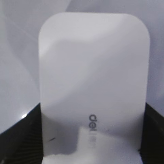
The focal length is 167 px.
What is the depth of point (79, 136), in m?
0.099
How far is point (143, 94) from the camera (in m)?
0.094
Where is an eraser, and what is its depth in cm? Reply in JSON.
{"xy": [92, 85], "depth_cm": 9.3}
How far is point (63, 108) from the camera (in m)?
0.096
